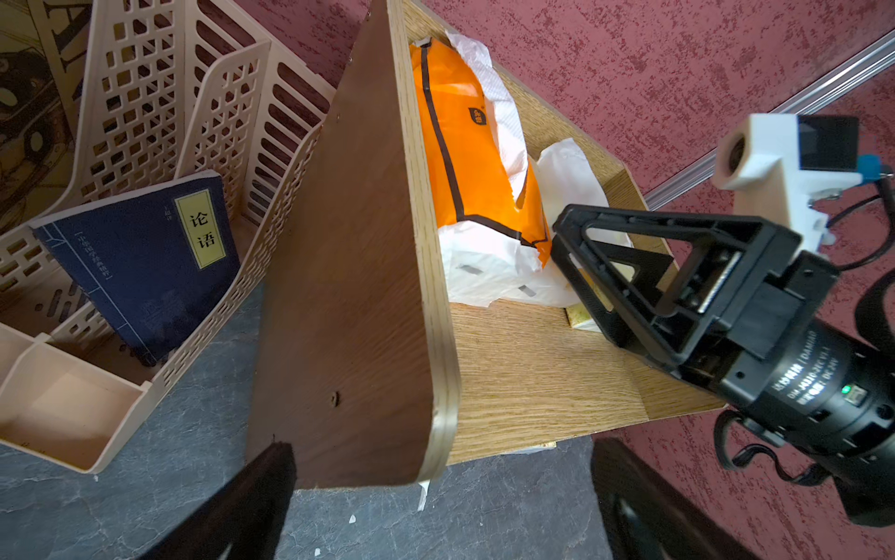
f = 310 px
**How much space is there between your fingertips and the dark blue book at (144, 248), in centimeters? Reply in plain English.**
Measured from the fingertips, the dark blue book at (144, 248) is 35 cm away.

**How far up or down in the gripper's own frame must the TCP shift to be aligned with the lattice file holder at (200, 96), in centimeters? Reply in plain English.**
The up/down offset of the lattice file holder at (200, 96) from the tool axis, in gripper coordinates, is 10 cm up.

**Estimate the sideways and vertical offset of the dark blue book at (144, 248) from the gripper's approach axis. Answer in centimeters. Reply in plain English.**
The sideways and vertical offset from the gripper's axis to the dark blue book at (144, 248) is 28 cm left and 2 cm down.

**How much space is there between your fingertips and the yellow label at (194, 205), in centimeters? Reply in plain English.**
Measured from the fingertips, the yellow label at (194, 205) is 35 cm away.

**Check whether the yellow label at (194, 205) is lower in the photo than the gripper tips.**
No.

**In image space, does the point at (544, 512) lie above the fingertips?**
No.

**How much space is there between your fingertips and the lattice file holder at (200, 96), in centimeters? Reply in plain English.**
Measured from the fingertips, the lattice file holder at (200, 96) is 32 cm away.

